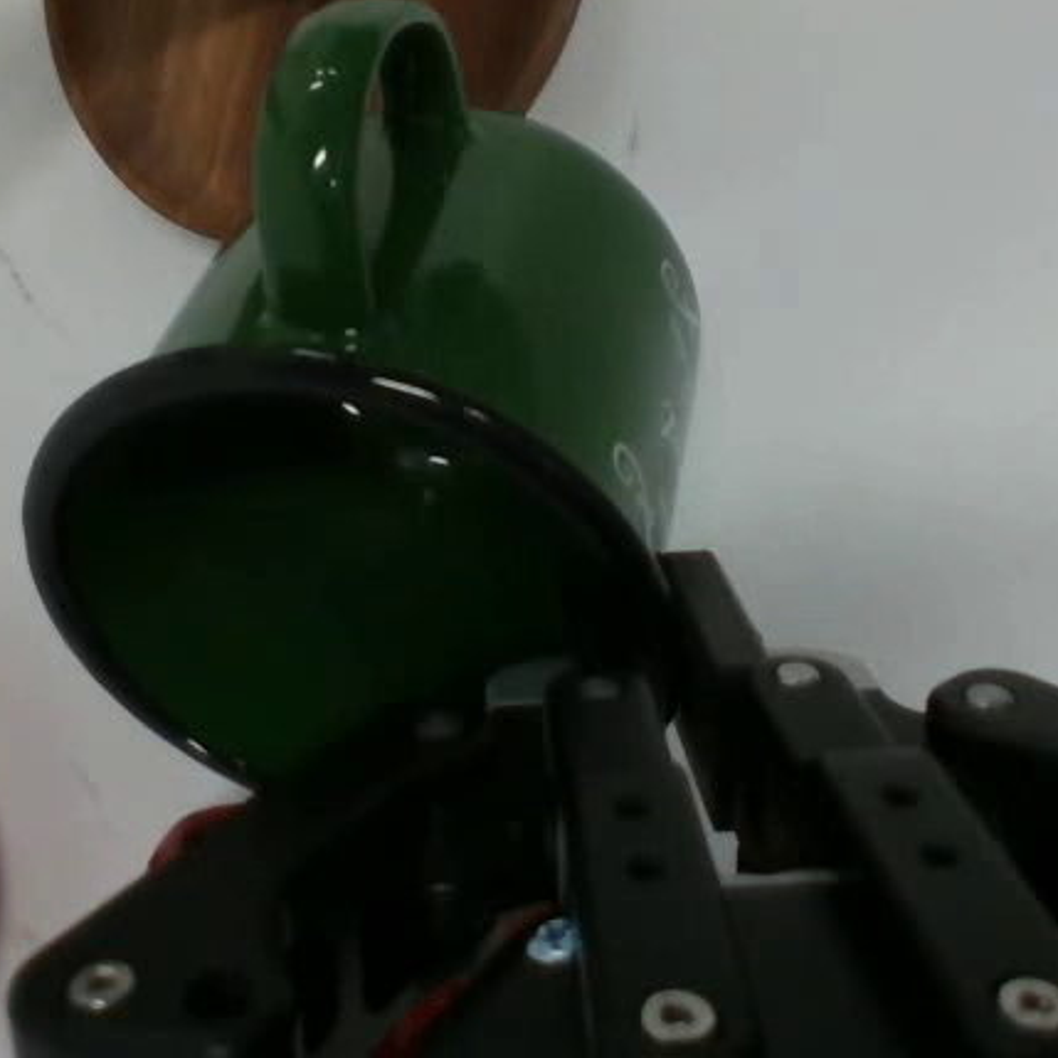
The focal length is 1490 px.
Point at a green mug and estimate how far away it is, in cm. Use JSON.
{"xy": [422, 329], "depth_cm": 16.8}
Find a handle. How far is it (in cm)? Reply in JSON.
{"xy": [319, 230], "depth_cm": 15.8}
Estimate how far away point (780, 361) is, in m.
0.302
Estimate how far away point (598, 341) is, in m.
0.189
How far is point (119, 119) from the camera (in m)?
0.366
